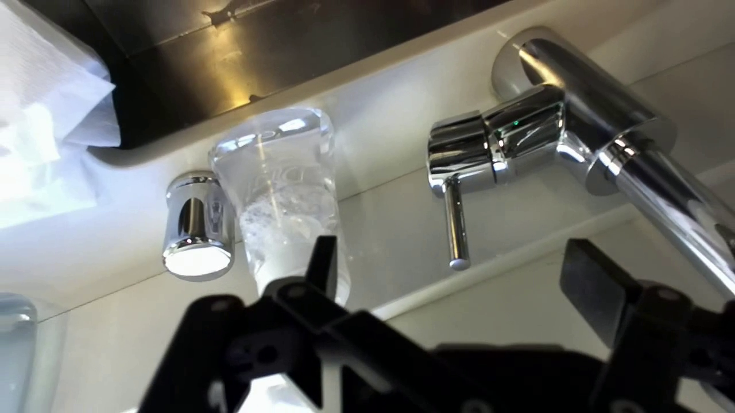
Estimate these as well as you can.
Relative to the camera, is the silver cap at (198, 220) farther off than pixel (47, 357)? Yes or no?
no

